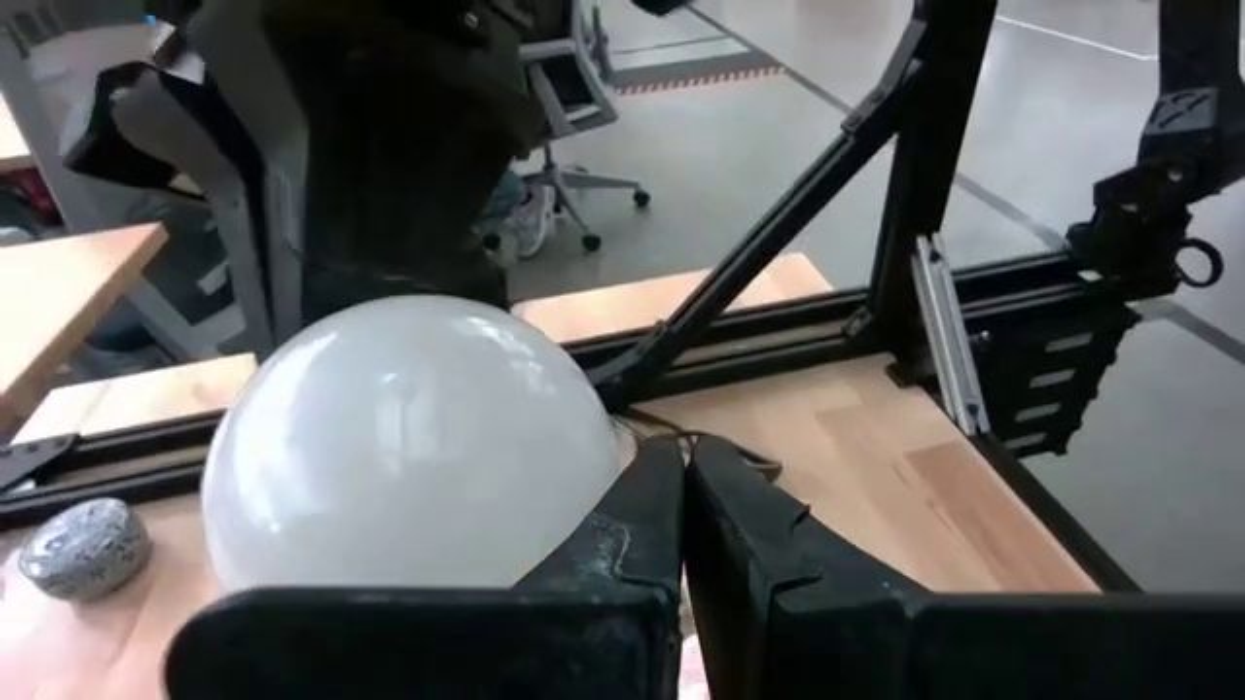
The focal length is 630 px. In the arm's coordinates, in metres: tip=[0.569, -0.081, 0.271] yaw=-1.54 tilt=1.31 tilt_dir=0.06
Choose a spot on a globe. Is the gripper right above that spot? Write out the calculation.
Globe: pixel (390, 448)
Spot straight below the gripper: below the image
Error right in the image ≈ -0.044 m
Error up in the image ≈ -0.008 m (as if seen from straight overhead; perspective puts the point's pixel above the landing spot)
Image right, in the arm's axes = (cos(yaw), sin(yaw)) = (cos(-1.54), sin(-1.54)) = (0.031, -1.000)
Image up, in the arm's axes = (-sin(yaw), cos(yaw)) = (1.000, 0.031)
Move = error right * image right + error up * image up = -0.044 * (0.031, -1.000) + (-0.008) * (1.000, 0.031) = (-0.009, 0.044) m
Target = tip + move = (0.569, -0.081) + (-0.009, 0.044) = (0.560, -0.037) m
Distance to move = sqrt((-0.009)^2 + 0.044^2) = 0.045 m
Lined up (within 0.02 m)? 0.045 >= 0.02, so no
